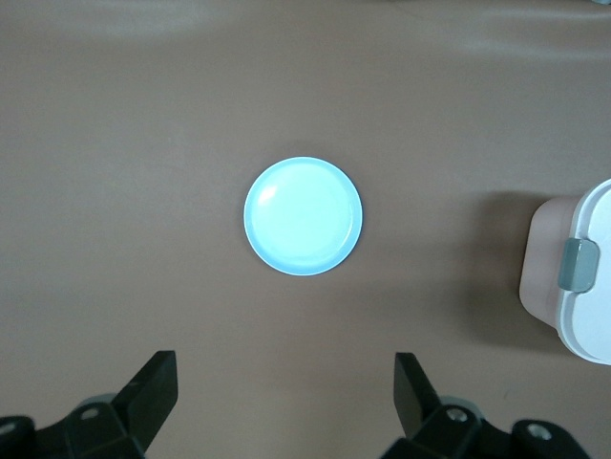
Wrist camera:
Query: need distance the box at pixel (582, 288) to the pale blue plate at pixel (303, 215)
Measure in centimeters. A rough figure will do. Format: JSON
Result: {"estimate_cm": 39}
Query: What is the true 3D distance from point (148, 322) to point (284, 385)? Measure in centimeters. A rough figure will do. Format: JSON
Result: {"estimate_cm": 25}
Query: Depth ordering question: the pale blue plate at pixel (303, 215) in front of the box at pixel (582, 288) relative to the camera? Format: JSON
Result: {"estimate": false}
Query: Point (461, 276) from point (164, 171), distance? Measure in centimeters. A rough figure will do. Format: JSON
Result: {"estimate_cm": 51}
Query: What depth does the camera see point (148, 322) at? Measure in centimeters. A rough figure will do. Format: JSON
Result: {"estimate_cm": 61}
